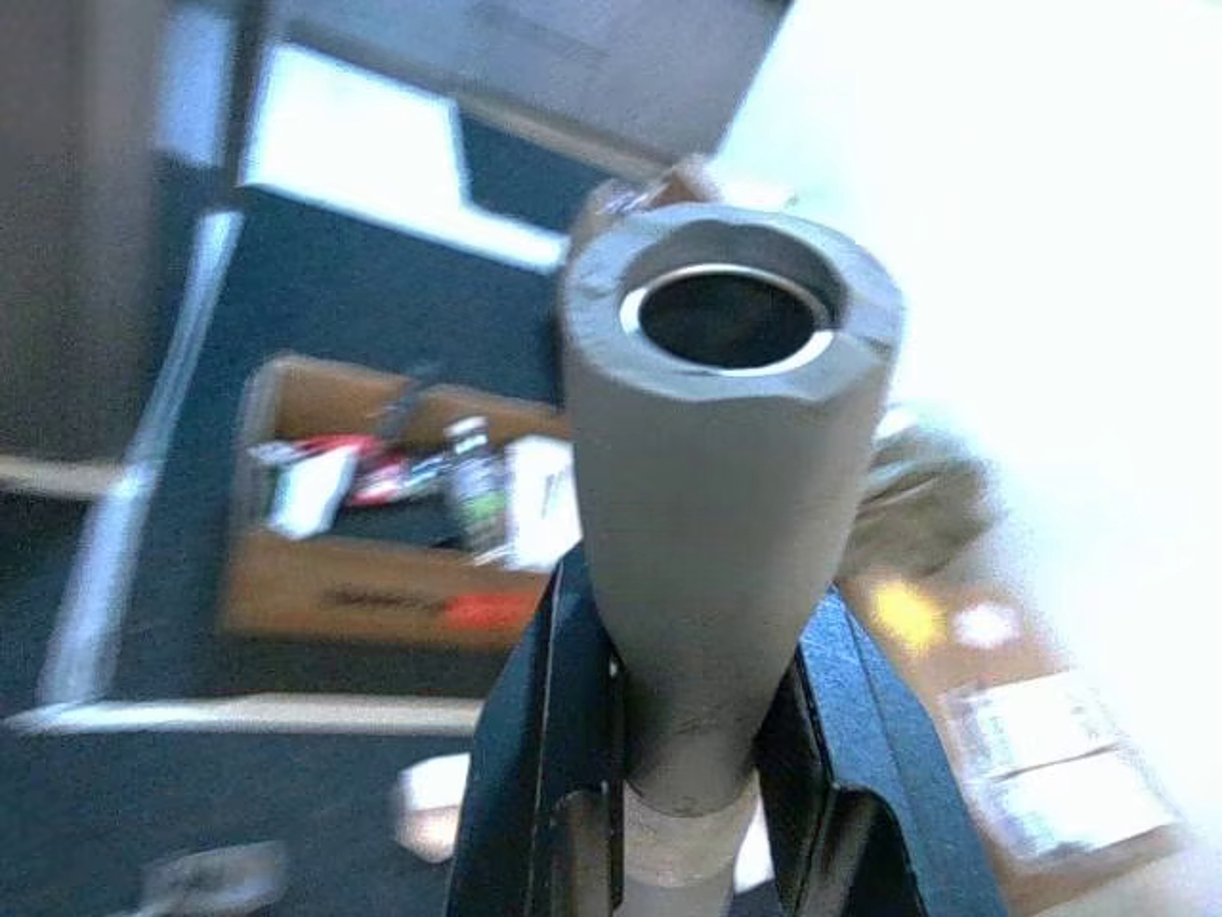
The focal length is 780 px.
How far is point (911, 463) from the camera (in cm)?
94.7
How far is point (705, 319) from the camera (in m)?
0.071
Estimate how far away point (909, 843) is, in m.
0.063
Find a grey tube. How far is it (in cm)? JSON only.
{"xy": [732, 335], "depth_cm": 7.1}
